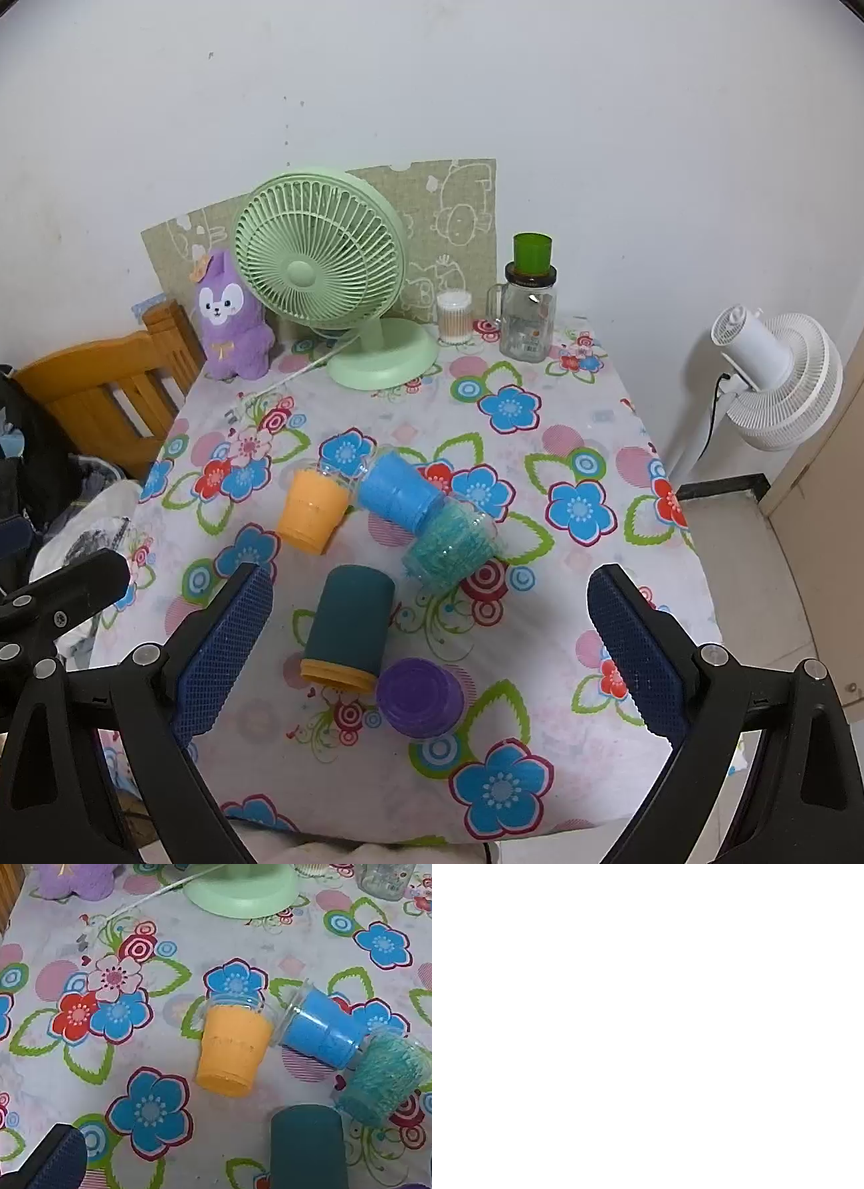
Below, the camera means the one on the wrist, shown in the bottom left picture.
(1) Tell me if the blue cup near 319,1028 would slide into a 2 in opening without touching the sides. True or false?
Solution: false
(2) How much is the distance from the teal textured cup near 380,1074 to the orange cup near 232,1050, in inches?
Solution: Straight line: 5.5 in.
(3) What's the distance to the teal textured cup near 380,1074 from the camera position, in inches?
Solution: Maybe 14.6 in.
